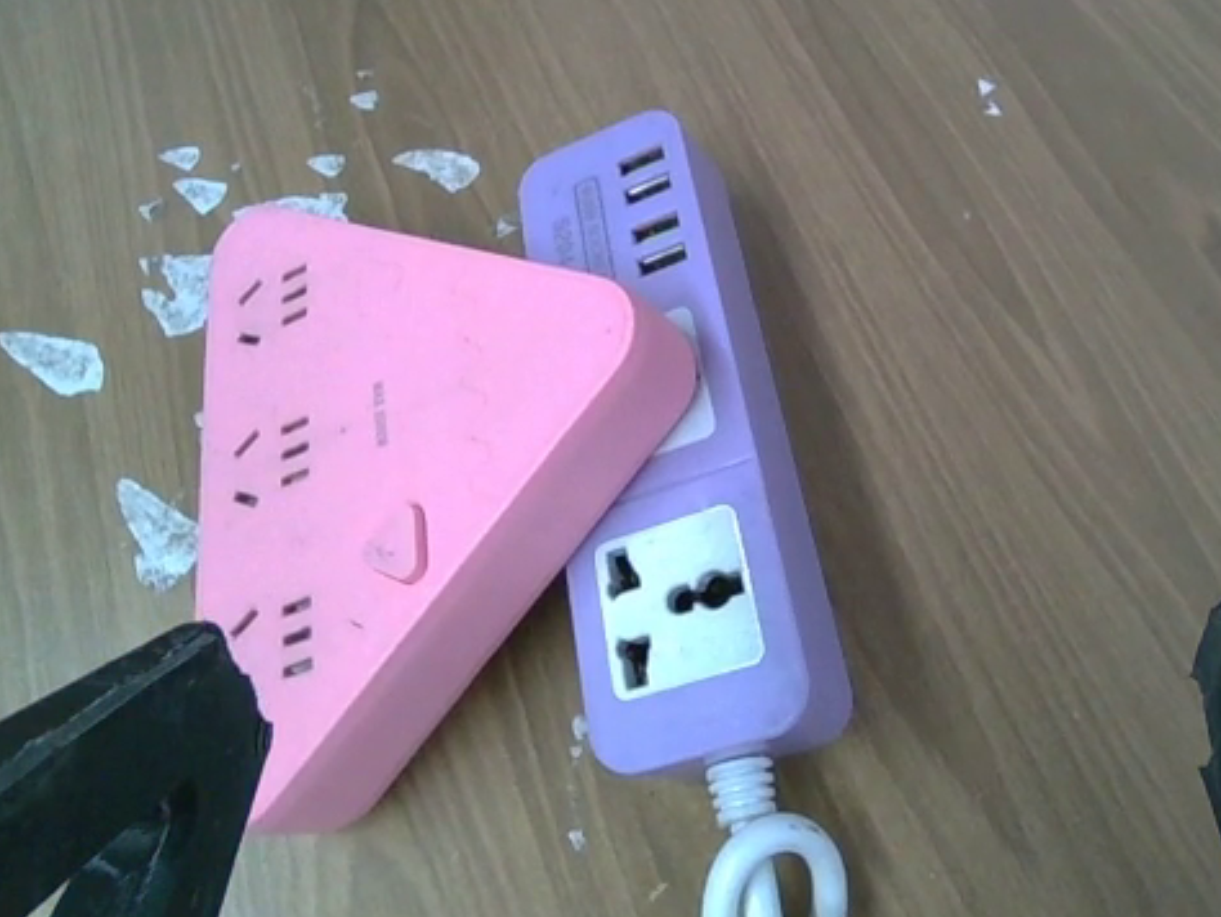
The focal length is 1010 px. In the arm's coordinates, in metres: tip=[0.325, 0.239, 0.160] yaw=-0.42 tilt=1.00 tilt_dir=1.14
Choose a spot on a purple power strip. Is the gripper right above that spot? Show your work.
Purple power strip: pixel (709, 655)
Where the gripper would land: (717, 809)
Offset right in the picture: about -0.002 m
Offset up in the picture: about 0.026 m
Picture right, in the arm's axes = (cos(yaw), sin(yaw)) = (cos(-0.42), sin(-0.42)) = (0.913, -0.408)
Picture up, in the arm's axes = (-sin(yaw), cos(yaw)) = (0.408, 0.913)
Move = offset right * picture right + offset up * picture up = -0.002 * (0.913, -0.408) + 0.026 * (0.408, 0.913) = (0.009, 0.025) m
New position = tip + move = (0.325, 0.239) + (0.009, 0.025) = (0.334, 0.264) m
Distance to move = sqrt(0.009^2 + 0.025^2) = 0.027 m
Lined up (within 0.02 m)? 0.027 >= 0.02, so no
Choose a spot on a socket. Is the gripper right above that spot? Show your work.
Socket: pixel (428, 410)
Where the gripper would land: (717, 809)
Offset right in the picture: about -0.061 m
Offset up in the picture: about 0.073 m
Picture right, in the arm's axes = (cos(yaw), sin(yaw)) = (cos(-0.42), sin(-0.42)) = (0.913, -0.408)
Picture up, in the arm's axes = (-sin(yaw), cos(yaw)) = (0.408, 0.913)
Move = offset right * picture right + offset up * picture up = -0.061 * (0.913, -0.408) + 0.073 * (0.408, 0.913) = (-0.026, 0.092) m
New position = tip + move = (0.325, 0.239) + (-0.026, 0.092) = (0.299, 0.331) m
Distance to move = sqrt((-0.026)^2 + 0.092^2) = 0.096 m
Lined up (within 0.02 m)? 0.096 >= 0.02, so no
